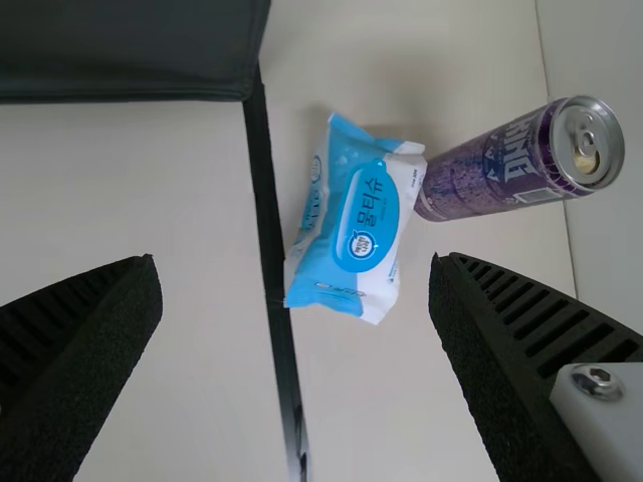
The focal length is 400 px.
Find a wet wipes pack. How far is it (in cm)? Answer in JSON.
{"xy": [367, 178], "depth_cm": 28.0}
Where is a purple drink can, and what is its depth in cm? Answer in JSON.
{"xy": [561, 151], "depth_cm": 21.6}
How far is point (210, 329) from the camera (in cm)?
29.5
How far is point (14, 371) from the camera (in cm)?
6.9
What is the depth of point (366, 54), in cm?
35.1
